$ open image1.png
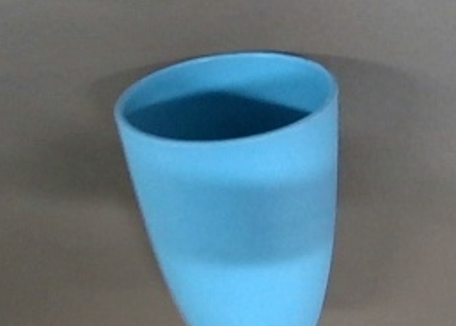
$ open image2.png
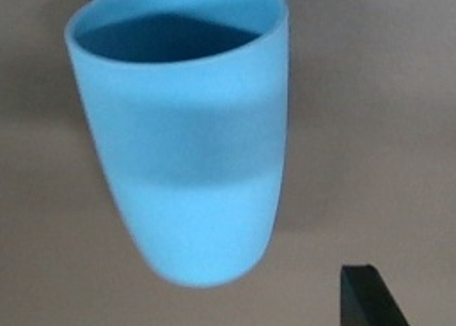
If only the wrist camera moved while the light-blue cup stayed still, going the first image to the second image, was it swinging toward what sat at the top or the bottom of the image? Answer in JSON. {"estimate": "the bottom"}
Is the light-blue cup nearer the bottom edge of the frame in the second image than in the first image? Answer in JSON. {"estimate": "no"}
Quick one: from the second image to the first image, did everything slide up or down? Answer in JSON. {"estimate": "down"}
